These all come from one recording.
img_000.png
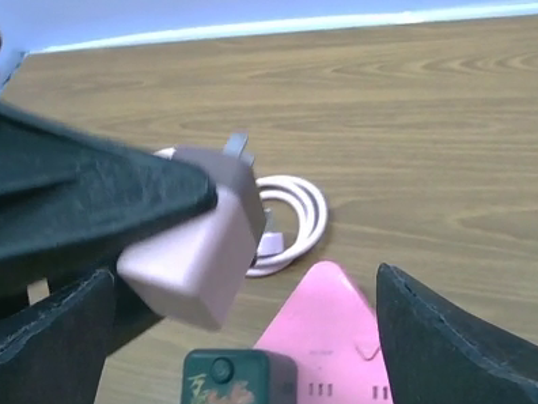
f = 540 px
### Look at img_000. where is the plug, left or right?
Left

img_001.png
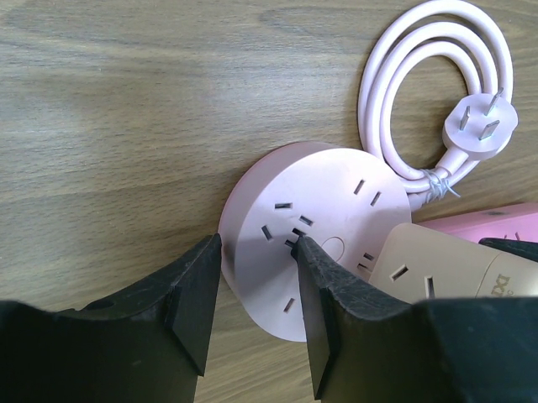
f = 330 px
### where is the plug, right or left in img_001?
Right

